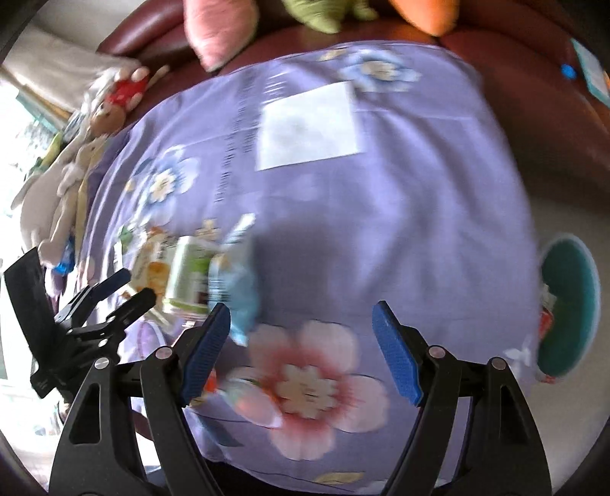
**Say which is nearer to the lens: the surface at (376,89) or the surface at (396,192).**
The surface at (396,192).

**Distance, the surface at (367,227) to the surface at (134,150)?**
21.5 in.

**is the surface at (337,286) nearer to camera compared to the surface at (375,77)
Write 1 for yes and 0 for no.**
1

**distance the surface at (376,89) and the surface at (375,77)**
1.4 in.

